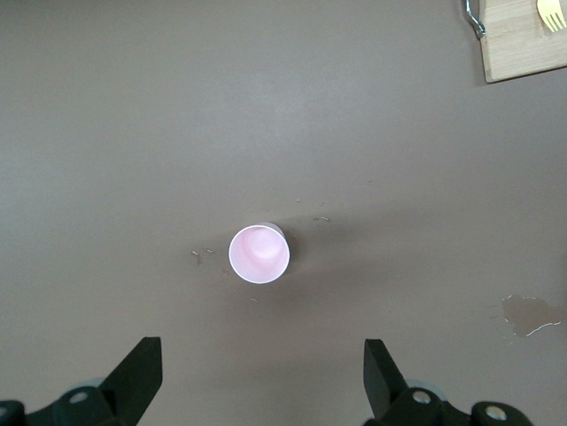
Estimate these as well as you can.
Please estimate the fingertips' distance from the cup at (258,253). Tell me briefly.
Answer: It measures 0.347 m.
